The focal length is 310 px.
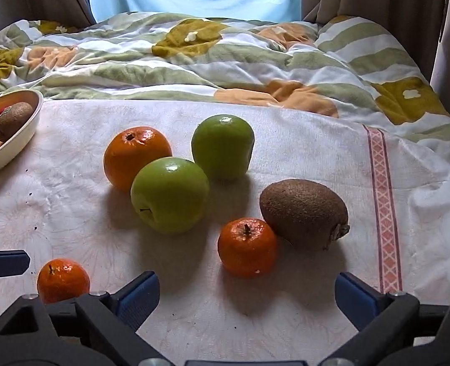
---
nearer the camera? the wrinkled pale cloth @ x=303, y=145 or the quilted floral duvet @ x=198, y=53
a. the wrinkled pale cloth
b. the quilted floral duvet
a
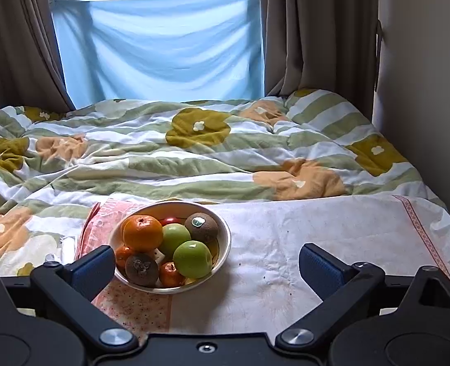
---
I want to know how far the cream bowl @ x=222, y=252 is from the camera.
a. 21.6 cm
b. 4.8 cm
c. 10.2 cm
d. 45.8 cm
d
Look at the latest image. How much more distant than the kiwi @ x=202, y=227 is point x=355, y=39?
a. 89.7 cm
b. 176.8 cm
a
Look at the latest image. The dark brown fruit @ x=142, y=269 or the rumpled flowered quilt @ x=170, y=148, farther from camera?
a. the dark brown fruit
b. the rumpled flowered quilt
b
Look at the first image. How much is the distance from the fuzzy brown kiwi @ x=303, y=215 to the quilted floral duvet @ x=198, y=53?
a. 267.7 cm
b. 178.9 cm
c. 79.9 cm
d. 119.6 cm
c
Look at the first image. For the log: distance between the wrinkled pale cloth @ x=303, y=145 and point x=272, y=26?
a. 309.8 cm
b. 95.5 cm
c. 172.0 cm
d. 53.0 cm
b
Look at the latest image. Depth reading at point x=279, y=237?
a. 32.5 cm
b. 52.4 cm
b
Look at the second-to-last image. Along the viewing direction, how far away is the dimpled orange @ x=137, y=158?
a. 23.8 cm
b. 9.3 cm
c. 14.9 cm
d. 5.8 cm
a
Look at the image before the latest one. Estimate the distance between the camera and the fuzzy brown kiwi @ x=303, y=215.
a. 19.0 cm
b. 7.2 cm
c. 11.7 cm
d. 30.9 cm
a
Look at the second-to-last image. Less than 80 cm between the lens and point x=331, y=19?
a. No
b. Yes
a
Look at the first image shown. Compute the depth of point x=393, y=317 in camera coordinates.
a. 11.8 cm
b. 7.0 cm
b
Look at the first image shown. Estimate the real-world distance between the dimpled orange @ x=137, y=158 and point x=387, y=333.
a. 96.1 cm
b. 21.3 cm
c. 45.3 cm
b
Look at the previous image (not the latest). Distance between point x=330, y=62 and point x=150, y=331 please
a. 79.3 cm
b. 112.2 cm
a
